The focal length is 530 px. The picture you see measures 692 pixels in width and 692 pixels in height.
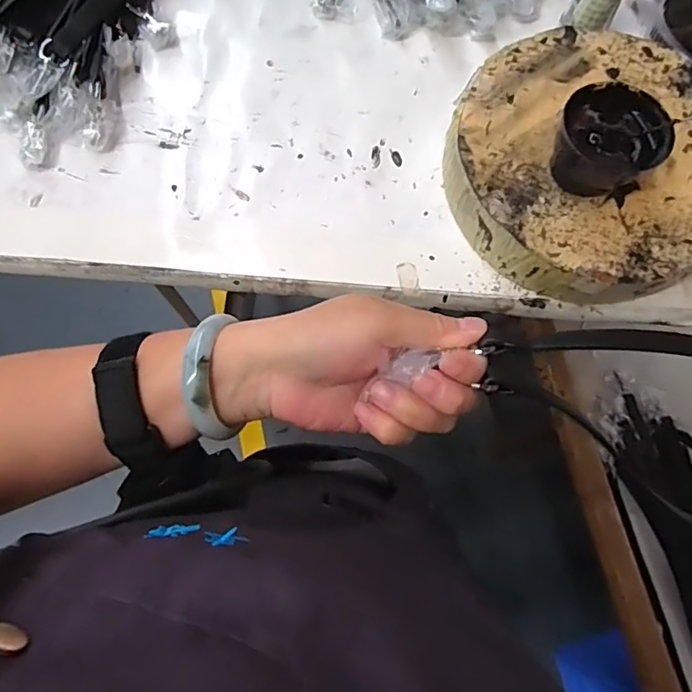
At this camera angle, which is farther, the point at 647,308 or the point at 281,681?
the point at 647,308

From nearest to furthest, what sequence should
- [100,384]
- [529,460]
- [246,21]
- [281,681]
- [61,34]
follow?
[281,681] → [100,384] → [61,34] → [246,21] → [529,460]

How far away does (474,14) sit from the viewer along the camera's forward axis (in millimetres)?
416

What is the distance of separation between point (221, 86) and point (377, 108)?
132 mm

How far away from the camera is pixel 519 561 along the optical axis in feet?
4.367

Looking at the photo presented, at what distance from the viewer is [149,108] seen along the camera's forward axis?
40.6 centimetres

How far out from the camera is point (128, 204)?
39.0cm

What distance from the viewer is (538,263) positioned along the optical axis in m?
0.342

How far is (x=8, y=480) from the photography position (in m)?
0.267

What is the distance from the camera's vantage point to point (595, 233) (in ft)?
1.114

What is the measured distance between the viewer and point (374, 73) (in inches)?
16.38

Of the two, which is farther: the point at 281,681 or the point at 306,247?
the point at 306,247

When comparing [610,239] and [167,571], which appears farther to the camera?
[610,239]

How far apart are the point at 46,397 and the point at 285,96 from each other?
0.955 ft

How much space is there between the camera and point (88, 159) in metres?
0.391

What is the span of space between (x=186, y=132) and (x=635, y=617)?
0.789 meters

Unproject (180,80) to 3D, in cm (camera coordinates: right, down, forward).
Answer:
(-13.9, -22.4, 40.9)

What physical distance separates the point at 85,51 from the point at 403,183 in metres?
0.274

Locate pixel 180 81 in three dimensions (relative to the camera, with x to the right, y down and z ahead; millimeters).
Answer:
(-139, -223, 408)

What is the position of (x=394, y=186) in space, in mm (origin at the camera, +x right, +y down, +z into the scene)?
(37, -127, 400)

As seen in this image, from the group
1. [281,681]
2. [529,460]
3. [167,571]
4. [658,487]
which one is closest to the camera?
[281,681]

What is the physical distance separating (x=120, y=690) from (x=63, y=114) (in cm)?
39.5

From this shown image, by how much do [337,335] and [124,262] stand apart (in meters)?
0.213
